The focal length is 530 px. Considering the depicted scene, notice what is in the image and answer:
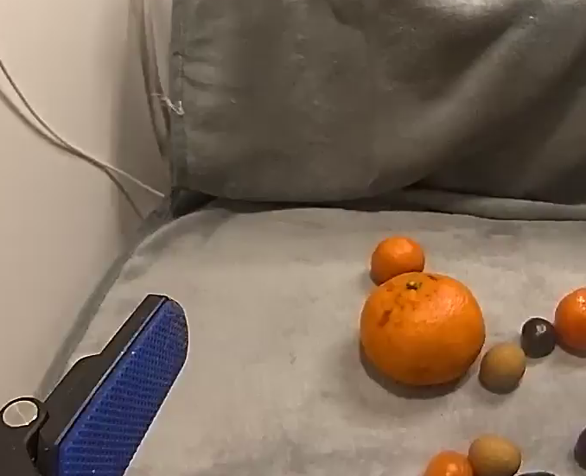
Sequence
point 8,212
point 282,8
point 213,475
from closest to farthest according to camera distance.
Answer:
point 213,475 → point 8,212 → point 282,8

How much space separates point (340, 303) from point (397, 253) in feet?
0.17

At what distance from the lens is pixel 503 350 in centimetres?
28.6

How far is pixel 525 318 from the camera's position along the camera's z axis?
326mm

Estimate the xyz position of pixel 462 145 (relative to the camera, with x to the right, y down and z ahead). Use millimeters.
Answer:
(129, -70, 385)

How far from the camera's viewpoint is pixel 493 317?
0.33m

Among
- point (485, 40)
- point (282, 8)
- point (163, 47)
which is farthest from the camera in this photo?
point (163, 47)

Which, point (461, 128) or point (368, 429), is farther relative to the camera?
point (461, 128)

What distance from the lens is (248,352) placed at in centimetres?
33.5

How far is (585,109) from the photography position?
35.3cm

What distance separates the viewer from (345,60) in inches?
14.70

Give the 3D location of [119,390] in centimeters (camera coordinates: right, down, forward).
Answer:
(-3.3, 2.9, 9.2)

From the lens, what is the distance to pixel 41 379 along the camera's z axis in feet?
1.07

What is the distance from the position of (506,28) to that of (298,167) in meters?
0.19

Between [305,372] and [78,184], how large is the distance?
0.683 ft

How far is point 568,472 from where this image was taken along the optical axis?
0.773ft

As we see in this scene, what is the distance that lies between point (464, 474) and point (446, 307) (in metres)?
0.09

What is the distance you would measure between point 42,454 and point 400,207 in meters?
0.39

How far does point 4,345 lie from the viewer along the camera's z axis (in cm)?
29.3

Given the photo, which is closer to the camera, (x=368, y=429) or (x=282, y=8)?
(x=368, y=429)

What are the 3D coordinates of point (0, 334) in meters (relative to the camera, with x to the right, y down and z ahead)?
(-0.183, 0.066, 0.290)

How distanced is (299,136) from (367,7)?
11.5cm

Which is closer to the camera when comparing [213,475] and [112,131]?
[213,475]
